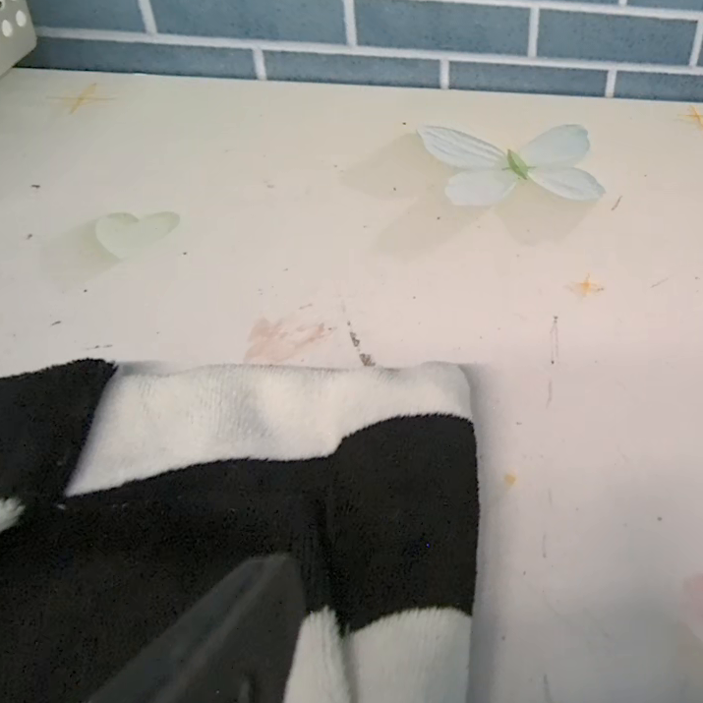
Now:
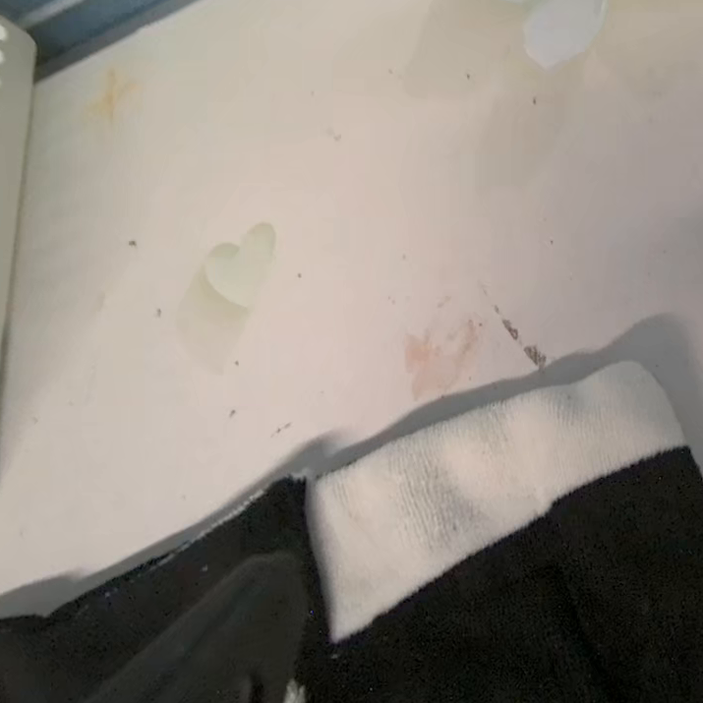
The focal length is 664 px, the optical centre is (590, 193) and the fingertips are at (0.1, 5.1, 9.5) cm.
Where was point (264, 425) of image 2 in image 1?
[84, 339]
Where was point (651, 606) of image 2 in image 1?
[399, 516]
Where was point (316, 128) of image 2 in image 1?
[253, 176]
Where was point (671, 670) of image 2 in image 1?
[399, 561]
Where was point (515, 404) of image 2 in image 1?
[341, 373]
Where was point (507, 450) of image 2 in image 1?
[317, 401]
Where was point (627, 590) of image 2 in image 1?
[381, 505]
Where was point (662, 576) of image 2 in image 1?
[416, 499]
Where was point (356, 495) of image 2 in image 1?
[158, 392]
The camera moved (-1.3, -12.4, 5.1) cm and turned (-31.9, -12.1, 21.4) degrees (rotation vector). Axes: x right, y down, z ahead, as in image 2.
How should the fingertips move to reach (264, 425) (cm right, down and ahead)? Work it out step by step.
In image 1: (84, 339)
Lens distortion: small
Without the rotation = (84, 339) rotated by (31.9, 12.1, -21.4) degrees = (296, 102)
Shift in y = 102 - 425 = -323 px
Pixels from centre = 102 - 193 = -91 px
Depth = (focal length * move down - pixels from centre * move ahead) / shift = (664 * (-12.4) - (-91) * 5.1) / (-323) = (-8233.6 - (-464.1)) / (-323) = -7769.5 / (-323) = 24.1 cm
Right of the camera ≈ -11.9 cm
Down from the camera ≈ 7.9 cm
Offset = (right, down, depth) - fingertips = (-11.9, 7.9, 24.1) - (0.1, 5.1, 9.5) = (-12.0, 2.8, 14.6) cm
Between the fingers? no
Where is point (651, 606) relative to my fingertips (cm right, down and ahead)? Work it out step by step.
In image 1: (399, 516)
Lens distortion: small
Without the rotation = (399, 516) rotated by (31.9, 12.1, -21.4) degrees = (606, 143)
Shift in y = 143 - 606 = -463 px
Pixels from centre = 143 - 193 = -50 px
Depth = (focal length * move down - pixels from centre * move ahead) / shift = (664 * (-12.4) - (-50) * 5.1) / (-463) = (-8233.6 - (-255)) / (-463) = -7978.6 / (-463) = 17.2 cm
Right of the camera ≈ 1.6 cm
Down from the camera ≈ 10.0 cm
Offset = (right, down, depth) - fingertips = (1.6, 10.0, 17.2) - (0.1, 5.1, 9.5) = (1.5, 4.9, 7.7) cm
Between the fingers? no
